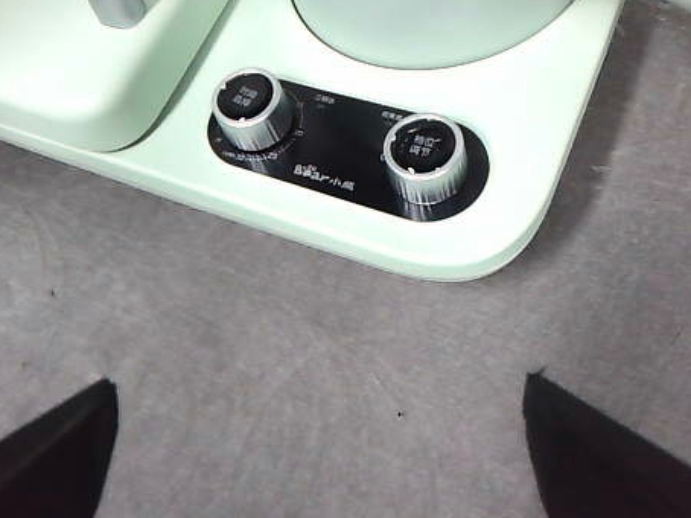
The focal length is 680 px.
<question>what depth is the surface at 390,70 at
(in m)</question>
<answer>0.321 m</answer>
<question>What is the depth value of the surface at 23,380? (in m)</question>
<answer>0.354 m</answer>
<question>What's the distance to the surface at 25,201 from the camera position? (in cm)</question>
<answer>40.2 cm</answer>
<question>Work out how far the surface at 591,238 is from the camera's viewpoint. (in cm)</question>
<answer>32.8 cm</answer>
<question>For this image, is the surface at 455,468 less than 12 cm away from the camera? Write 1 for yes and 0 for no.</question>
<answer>0</answer>
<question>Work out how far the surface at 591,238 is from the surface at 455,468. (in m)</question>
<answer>0.124 m</answer>
